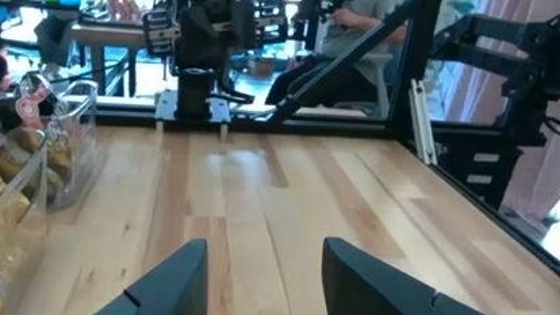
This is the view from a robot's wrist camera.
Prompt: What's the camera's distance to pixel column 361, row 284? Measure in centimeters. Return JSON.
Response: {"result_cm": 8.3}

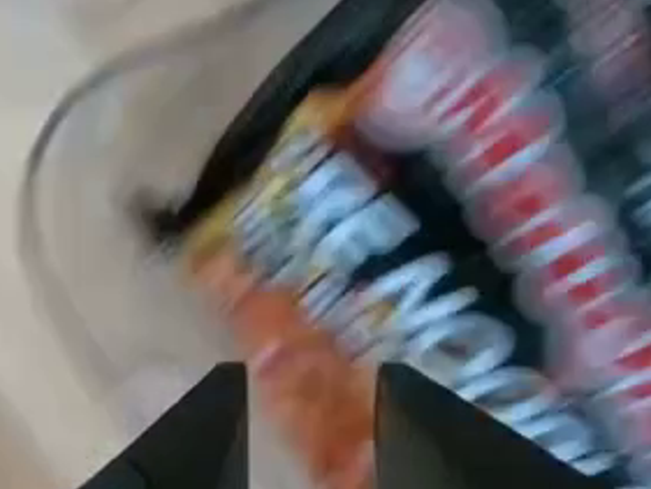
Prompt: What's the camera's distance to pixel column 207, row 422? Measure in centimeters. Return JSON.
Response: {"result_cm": 8.1}

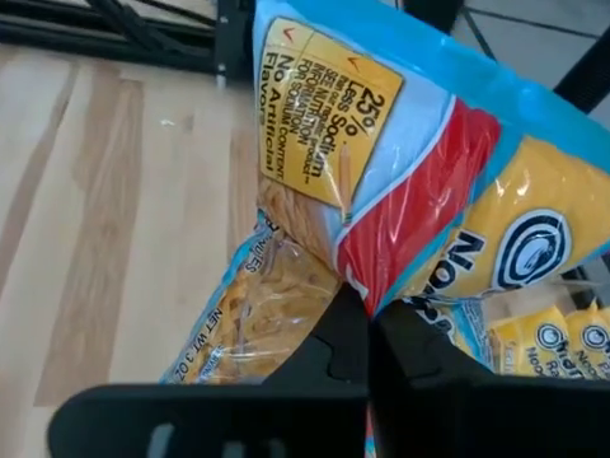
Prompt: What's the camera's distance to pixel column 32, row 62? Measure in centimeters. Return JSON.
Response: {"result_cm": 48.3}

